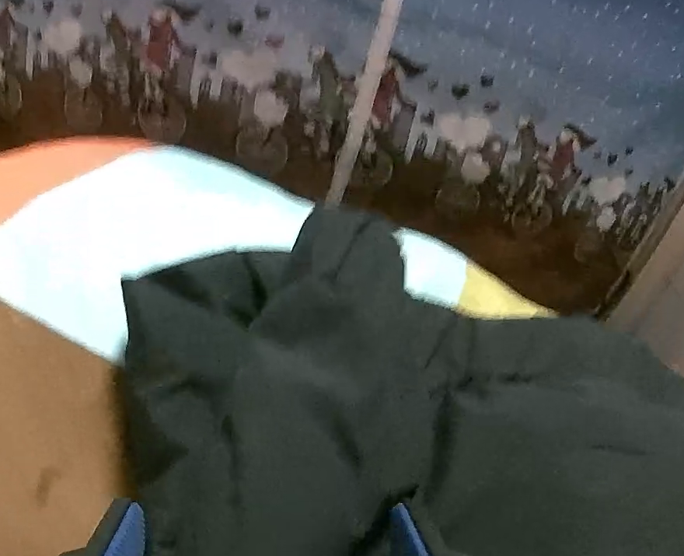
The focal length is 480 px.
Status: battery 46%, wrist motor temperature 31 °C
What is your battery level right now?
My battery level is 46%.
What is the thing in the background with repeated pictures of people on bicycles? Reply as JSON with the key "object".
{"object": "printed fabric"}
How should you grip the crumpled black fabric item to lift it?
Pinch a raised fold firmly
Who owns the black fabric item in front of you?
Can't tell from the photo
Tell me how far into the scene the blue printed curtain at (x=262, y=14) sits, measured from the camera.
68.4 centimetres.
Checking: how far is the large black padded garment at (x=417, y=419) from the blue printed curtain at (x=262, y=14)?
72.8 centimetres.
